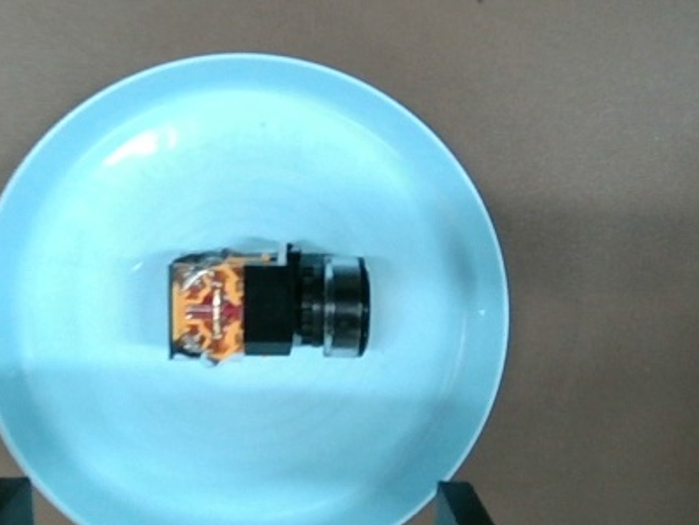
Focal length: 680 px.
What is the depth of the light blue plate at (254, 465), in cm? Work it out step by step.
Actual size ≈ 18.4 cm
Opposite edges: (52, 502), (425, 129)
Size in pixels = √((425 − 52)² + (502 − 129)²) = 528 px
Depth = focal length × actual size / size in pixels = 680 × 18.4 / 528 = 23.7 cm
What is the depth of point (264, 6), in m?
0.241
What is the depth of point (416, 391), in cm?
25.4
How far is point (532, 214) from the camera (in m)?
0.254
